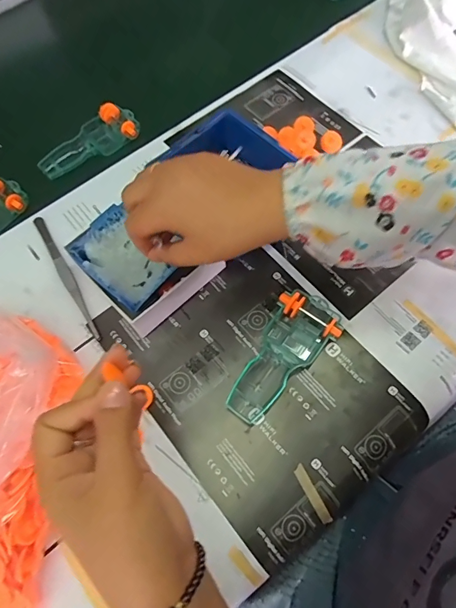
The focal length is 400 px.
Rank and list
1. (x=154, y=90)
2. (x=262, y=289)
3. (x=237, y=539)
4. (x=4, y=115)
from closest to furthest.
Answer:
(x=237, y=539)
(x=262, y=289)
(x=4, y=115)
(x=154, y=90)

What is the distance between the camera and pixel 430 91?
476mm

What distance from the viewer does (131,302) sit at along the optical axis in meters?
0.351

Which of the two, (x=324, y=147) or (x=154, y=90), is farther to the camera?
(x=154, y=90)

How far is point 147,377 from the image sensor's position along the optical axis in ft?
1.177

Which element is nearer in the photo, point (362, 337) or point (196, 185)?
point (196, 185)

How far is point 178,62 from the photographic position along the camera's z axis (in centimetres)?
103.4

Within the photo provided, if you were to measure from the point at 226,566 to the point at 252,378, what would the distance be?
0.464ft

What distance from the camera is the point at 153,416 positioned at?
1.137 feet

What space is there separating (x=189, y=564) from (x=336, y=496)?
0.462 feet

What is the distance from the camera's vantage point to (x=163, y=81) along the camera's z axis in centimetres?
105.6

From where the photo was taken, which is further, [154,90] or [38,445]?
[154,90]

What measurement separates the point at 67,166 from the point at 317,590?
537 millimetres

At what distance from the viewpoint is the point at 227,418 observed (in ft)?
1.126

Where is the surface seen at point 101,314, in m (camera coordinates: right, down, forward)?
(-0.120, 0.010, 0.384)

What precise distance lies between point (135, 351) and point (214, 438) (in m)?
0.105

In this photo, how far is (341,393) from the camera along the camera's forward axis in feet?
1.139

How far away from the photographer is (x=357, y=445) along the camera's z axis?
0.330 meters

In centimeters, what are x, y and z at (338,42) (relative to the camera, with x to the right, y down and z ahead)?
(14.2, -33.8, 52.1)

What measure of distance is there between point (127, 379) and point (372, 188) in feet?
0.661

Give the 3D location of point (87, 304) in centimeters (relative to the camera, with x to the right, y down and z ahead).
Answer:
(-13.5, 0.0, 38.7)

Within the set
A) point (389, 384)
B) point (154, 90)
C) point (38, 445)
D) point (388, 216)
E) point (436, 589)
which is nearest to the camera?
point (436, 589)

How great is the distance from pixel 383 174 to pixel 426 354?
0.174 metres
